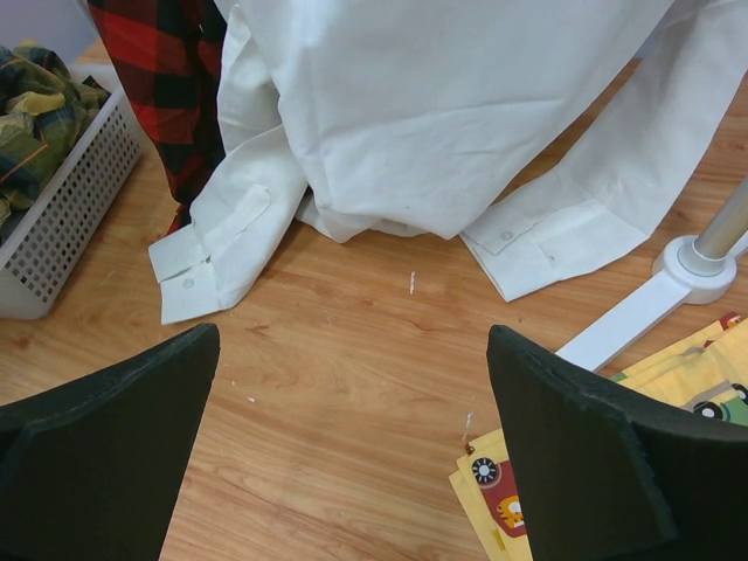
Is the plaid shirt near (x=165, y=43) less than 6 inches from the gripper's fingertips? Nope.
